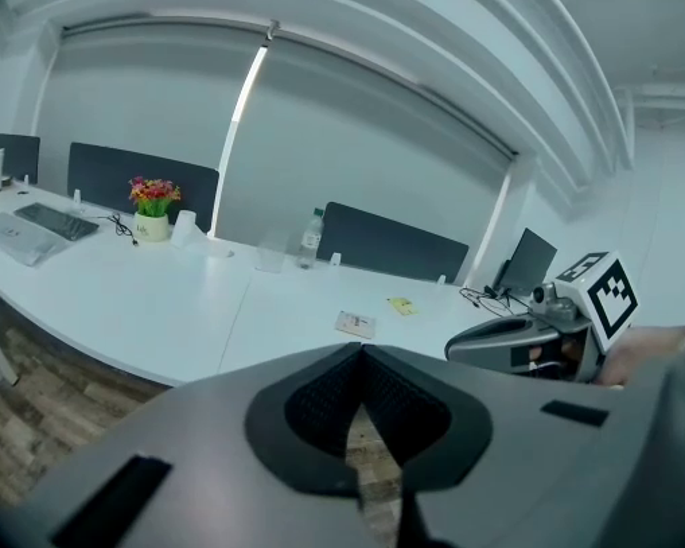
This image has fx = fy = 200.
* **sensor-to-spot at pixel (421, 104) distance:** 85 cm
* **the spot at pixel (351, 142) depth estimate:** 89 cm
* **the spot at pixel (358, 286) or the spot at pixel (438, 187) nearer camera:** the spot at pixel (358, 286)
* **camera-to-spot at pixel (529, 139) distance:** 83 cm
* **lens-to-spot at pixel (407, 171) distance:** 100 cm
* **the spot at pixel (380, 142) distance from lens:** 91 cm
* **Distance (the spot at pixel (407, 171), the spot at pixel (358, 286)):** 73 cm
